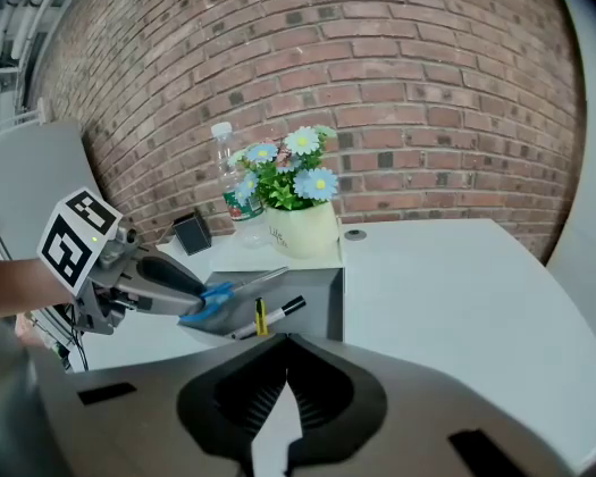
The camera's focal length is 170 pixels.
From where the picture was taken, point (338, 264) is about 0.248 m away.
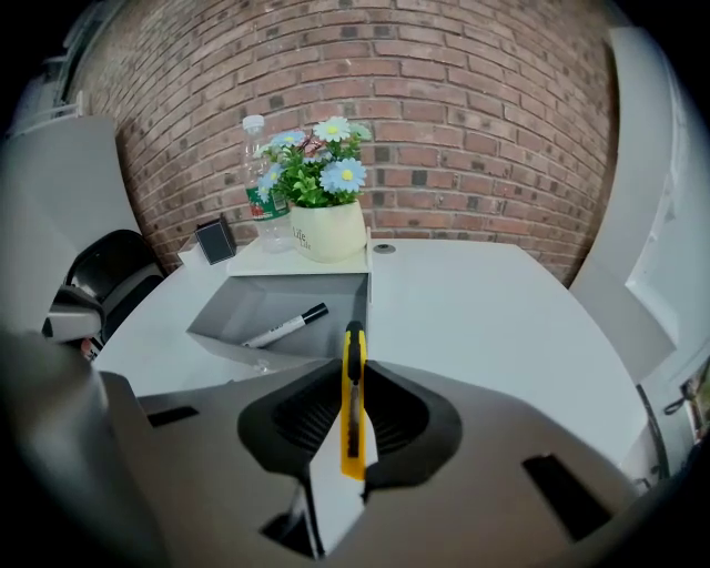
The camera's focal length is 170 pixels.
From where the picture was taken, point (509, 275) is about 0.312 m away.
